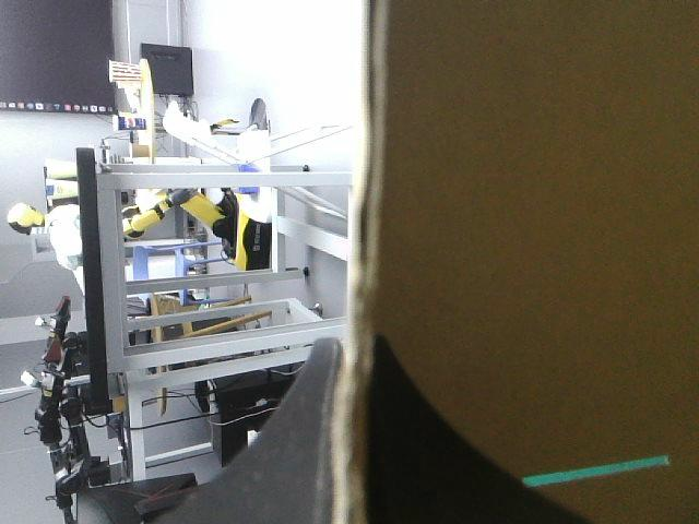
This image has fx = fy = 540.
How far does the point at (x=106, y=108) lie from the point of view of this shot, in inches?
About 158.8 inches.

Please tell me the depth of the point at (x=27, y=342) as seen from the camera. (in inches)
About 159.2 inches.

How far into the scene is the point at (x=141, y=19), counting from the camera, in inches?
The camera is 160.1 inches from the point at (x=141, y=19).

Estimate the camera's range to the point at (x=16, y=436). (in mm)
Roughly 2950 millimeters.

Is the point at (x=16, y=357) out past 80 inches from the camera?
Yes

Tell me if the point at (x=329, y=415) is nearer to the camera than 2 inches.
No

